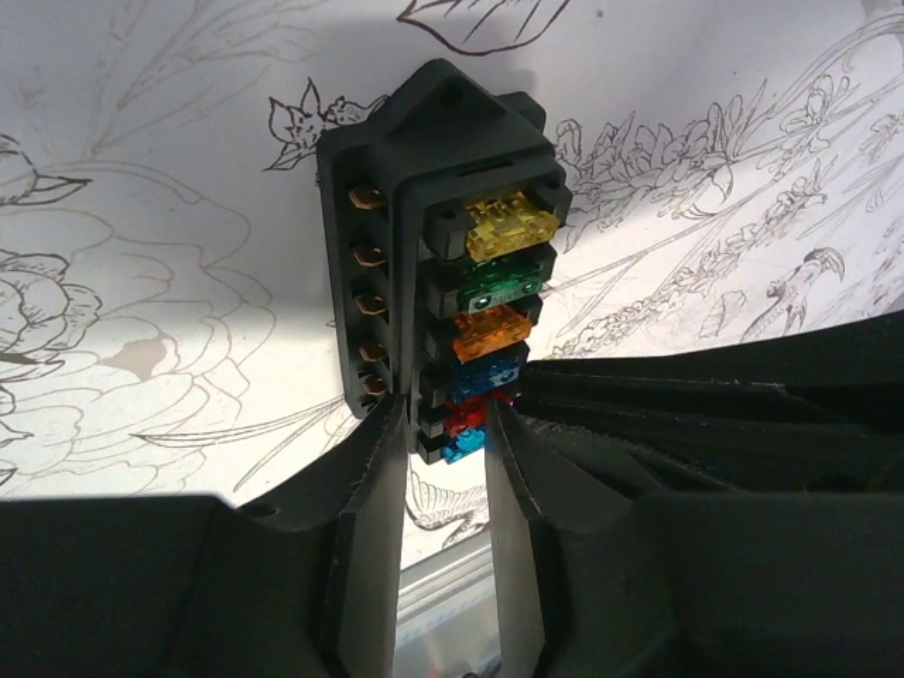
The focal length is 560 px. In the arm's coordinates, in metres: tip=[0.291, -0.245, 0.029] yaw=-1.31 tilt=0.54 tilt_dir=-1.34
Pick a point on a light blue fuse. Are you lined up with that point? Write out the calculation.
Light blue fuse: pixel (469, 441)
Where the gripper would land: (429, 407)
Offset right in the image ≈ 0.010 m
Offset up in the image ≈ -0.017 m
Image right, in the arm's axes = (cos(yaw), sin(yaw)) = (cos(-1.31), sin(-1.31)) = (0.258, -0.966)
Image up, in the arm's axes = (-sin(yaw), cos(yaw)) = (0.966, 0.258)
Move = offset right · image right + offset up · image up = 0.010 · (0.258, -0.966) + (-0.017) · (0.966, 0.258) = (-0.014, -0.014) m
Goal = tip + move = (0.291, -0.245) + (-0.014, -0.014) = (0.277, -0.259) m
Length of the move = √((-0.014)² + (-0.014)²) = 0.01980 m
Lined up (within 0.02 m)? 0.01980 < 0.02, so yes
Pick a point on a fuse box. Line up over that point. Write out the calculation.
Fuse box: pixel (447, 198)
Where the gripper would land: (429, 407)
Offset right in the image ≈ 0.007 m
Offset up in the image ≈ 0.065 m
Image right, in the arm's axes = (cos(yaw), sin(yaw)) = (cos(-1.31), sin(-1.31)) = (0.258, -0.966)
Image up, in the arm's axes = (-sin(yaw), cos(yaw)) = (0.966, 0.258)
Move = offset right · image right + offset up · image up = 0.007 · (0.258, -0.966) + 0.065 · (0.966, 0.258) = (0.065, 0.010) m
Goal = tip + move = (0.291, -0.245) + (0.065, 0.010) = (0.356, -0.235) m
Length of the move = √(0.065² + 0.010²) = 0.066 m
Lined up to begin with (within 0.02 m)? 0.066 ≥ 0.02, so no
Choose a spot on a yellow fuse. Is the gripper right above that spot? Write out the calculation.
Yellow fuse: pixel (513, 225)
Where the gripper would land: (429, 407)
Offset right in the image ≈ 0.018 m
Offset up in the image ≈ 0.059 m
Image right, in the arm's axes = (cos(yaw), sin(yaw)) = (cos(-1.31), sin(-1.31)) = (0.258, -0.966)
Image up, in the arm's axes = (-sin(yaw), cos(yaw)) = (0.966, 0.258)
Move = offset right · image right + offset up · image up = 0.018 · (0.258, -0.966) + 0.059 · (0.966, 0.258) = (0.062, -0.002) m
Goal = tip + move = (0.291, -0.245) + (0.062, -0.002) = (0.353, -0.247) m
Length of the move = √(0.062² + (-0.002)²) = 0.062 m
Lined up (within 0.02 m)? 0.062 ≥ 0.02, so no
